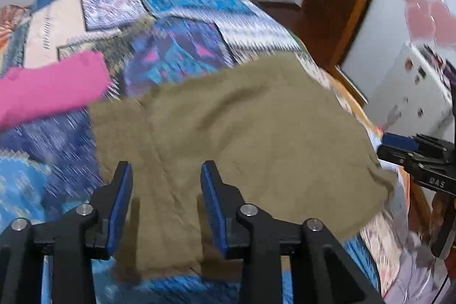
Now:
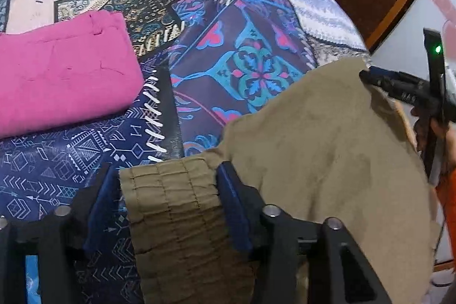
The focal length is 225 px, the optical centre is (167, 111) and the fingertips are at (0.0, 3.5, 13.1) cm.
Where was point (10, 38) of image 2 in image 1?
[29, 70]
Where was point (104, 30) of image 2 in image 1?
[90, 63]
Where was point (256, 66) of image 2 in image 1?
[180, 68]
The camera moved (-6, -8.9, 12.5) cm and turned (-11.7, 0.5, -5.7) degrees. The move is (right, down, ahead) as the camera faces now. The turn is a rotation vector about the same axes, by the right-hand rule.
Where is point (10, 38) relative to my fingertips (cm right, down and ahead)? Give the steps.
Match in image 1: (29, 70)
Lens distortion: too large to triangulate
Depth ≈ 22.7 cm
Right of the camera ≈ -20.2 cm
Down from the camera ≈ -9.4 cm
From the fingertips = (right, down, depth) - fingertips = (-20.2, -9.4, 22.7) - (0.0, 3.5, 13.1) = (-20.2, -12.9, 9.6) cm
Between the fingers? no
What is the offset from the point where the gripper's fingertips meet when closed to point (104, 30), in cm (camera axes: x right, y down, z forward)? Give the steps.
Match in image 1: (90, 63)
Lens distortion: small
With the camera's turn undone = (90, 63) rotated by (11.7, -0.5, 5.7) degrees = (90, 3)
Shift in y = 3 - 30 = -27 px
Pixels from centre = 3 - 111 = -108 px
Depth = (focal length * move down - pixels from centre * move ahead) / shift = (225 * (-8.9) - (-108) * 12.5) / (-27) = (-2002.5 - (-1350)) / (-27) = -652.5 / (-27) = 24.2 cm
Right of the camera ≈ -7.3 cm
Down from the camera ≈ -9.4 cm
From the fingertips = (right, down, depth) - fingertips = (-7.3, -9.4, 24.2) - (0.0, 3.5, 13.1) = (-7.3, -12.9, 11.1) cm
Between the fingers? no
